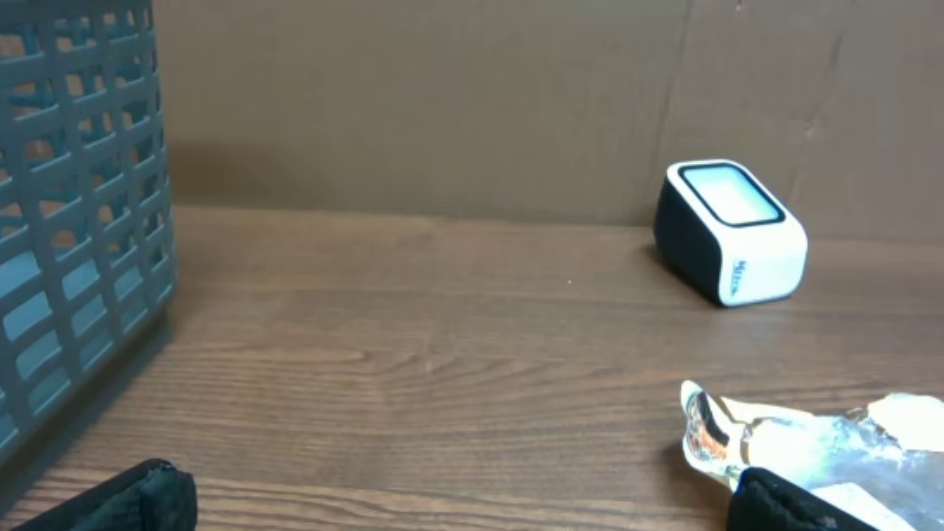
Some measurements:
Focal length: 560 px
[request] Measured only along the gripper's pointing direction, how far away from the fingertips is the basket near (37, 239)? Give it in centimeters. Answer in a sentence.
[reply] The remaining forward travel before the fingers are even with the basket near (37, 239) is 17.1 cm.
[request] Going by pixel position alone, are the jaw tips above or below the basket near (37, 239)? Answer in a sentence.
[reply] In the image, the jaw tips are below the basket near (37, 239).
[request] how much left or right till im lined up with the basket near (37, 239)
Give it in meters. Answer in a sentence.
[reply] Measured sideways from the fingers, the position of the basket near (37, 239) is 0.194 m to the left.
